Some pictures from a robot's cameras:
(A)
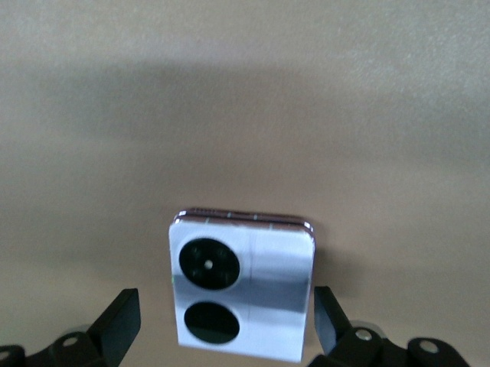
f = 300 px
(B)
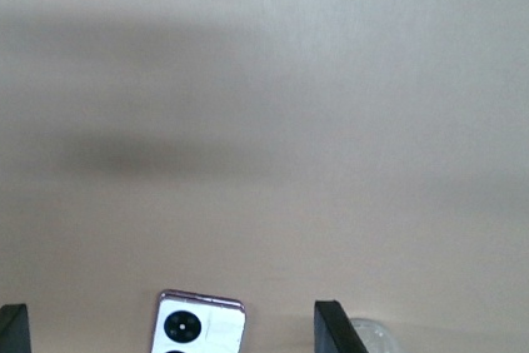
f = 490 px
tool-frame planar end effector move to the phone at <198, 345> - Right: 0.008 metres, then down: 0.151 metres
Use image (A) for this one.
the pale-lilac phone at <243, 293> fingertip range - 0.016 metres
